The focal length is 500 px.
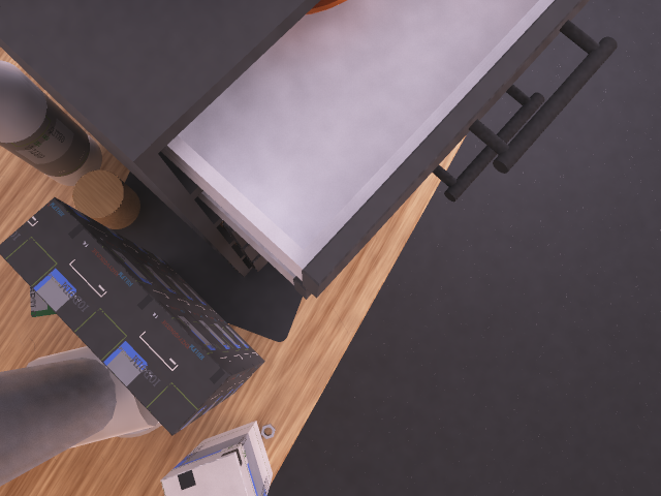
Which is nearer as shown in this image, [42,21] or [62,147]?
[42,21]

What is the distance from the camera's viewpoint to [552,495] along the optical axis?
4.157ft

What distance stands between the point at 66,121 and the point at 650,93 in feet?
5.238

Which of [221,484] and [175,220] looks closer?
[221,484]

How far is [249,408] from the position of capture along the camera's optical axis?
2.090ft

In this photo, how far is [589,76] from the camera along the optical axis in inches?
12.33

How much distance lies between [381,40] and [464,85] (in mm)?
92

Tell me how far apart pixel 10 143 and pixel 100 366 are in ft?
0.876

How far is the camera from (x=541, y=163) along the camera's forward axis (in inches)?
56.57

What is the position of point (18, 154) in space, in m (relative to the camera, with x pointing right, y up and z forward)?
(-0.358, 0.107, 0.569)

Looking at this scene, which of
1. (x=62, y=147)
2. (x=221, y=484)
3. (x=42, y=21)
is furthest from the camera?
(x=62, y=147)

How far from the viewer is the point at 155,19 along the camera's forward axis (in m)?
0.258

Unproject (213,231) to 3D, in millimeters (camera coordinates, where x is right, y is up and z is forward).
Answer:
(-99, 14, 421)

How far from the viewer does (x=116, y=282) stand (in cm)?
36.3

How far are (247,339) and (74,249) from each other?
321 millimetres

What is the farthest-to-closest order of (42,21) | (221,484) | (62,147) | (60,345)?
(60,345)
(62,147)
(221,484)
(42,21)

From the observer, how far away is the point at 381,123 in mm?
340

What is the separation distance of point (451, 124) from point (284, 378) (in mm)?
462

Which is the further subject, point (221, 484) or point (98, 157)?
point (98, 157)

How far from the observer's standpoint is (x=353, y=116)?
1.115ft

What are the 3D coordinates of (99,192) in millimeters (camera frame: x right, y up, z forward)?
(-287, 69, 616)

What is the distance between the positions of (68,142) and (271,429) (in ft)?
1.419

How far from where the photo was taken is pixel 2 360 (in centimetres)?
63.4
